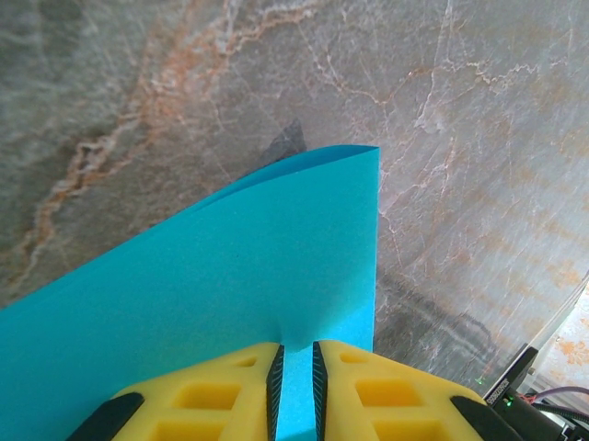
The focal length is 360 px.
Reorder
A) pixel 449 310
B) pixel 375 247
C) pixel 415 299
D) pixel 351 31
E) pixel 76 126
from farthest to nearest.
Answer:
pixel 449 310
pixel 415 299
pixel 375 247
pixel 351 31
pixel 76 126

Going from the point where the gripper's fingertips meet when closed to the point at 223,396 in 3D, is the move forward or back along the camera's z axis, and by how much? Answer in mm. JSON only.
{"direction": "back", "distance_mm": 25}

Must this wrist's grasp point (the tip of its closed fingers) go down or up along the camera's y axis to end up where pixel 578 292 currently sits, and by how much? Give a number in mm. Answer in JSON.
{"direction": "down", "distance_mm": 77}

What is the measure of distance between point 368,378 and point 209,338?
0.03 metres

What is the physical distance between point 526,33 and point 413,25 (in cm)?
5.6

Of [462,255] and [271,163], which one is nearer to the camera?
[271,163]

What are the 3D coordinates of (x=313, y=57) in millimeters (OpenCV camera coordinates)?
(4, -28, 61)

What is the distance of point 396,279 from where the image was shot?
4.71 inches

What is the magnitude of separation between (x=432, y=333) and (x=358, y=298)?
91 millimetres

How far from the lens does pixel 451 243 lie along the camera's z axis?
0.451 feet

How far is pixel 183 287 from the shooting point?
0.208 ft

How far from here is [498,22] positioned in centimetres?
9.3

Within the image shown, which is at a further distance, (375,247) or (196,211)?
(375,247)

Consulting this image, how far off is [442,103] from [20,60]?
8.8 centimetres

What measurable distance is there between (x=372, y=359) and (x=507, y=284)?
0.634 feet

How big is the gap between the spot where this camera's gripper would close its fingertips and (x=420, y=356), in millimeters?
105

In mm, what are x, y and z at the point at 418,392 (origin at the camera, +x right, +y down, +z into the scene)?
(23, 31, 65)

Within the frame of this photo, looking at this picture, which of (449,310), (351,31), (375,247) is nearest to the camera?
(351,31)

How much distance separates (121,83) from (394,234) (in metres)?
0.08

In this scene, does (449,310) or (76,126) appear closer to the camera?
(76,126)

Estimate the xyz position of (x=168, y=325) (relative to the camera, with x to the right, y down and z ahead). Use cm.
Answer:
(-2.2, 1.9, 6.5)

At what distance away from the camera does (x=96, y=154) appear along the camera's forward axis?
0.05 m

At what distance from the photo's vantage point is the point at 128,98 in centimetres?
4.6

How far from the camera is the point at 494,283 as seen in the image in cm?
20.6

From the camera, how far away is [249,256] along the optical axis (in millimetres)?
69

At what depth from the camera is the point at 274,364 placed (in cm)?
7.6

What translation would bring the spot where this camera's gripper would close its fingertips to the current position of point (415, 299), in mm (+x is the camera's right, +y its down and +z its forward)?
(47, -5, 45)
